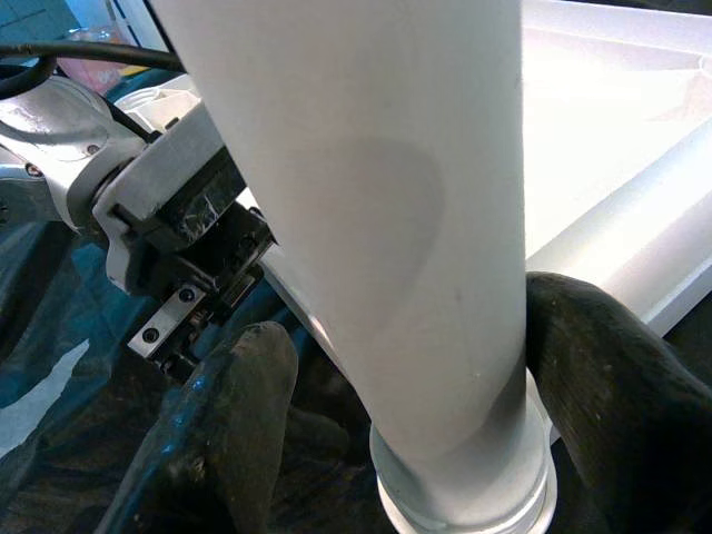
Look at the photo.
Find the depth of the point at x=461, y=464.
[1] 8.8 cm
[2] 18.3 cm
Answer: 1
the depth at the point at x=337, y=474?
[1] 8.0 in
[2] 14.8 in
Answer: 1
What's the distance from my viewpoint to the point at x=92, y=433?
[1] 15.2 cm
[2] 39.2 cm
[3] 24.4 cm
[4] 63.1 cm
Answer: 3
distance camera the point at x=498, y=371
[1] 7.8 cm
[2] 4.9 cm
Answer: 1
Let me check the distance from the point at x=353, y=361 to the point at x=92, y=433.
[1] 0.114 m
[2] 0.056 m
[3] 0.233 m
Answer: 3
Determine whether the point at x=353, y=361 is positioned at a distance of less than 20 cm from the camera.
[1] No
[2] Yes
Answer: 2
